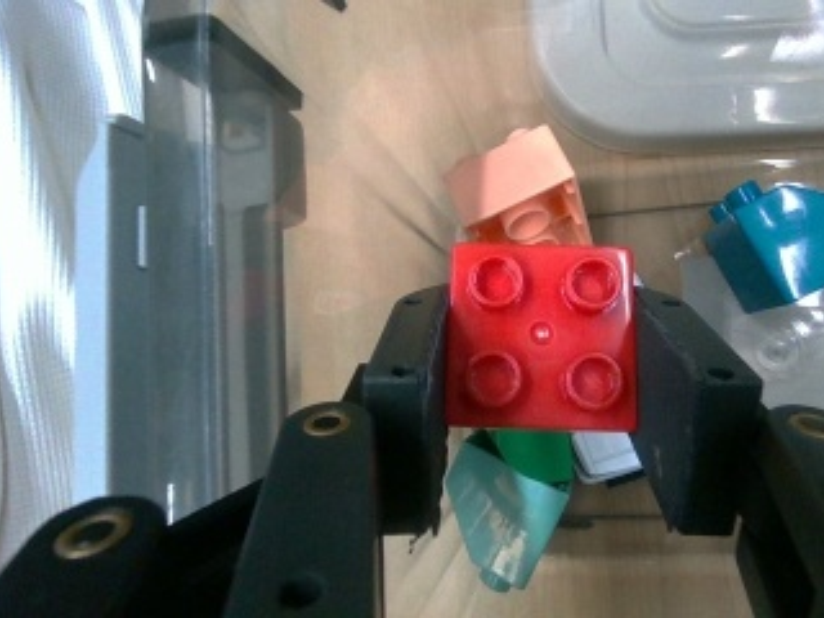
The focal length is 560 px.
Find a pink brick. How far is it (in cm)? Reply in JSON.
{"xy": [516, 189], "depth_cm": 14.3}
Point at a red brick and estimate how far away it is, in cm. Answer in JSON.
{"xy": [542, 338], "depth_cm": 9.8}
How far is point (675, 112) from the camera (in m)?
0.182
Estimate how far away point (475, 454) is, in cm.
14.9
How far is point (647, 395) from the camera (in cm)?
9.0
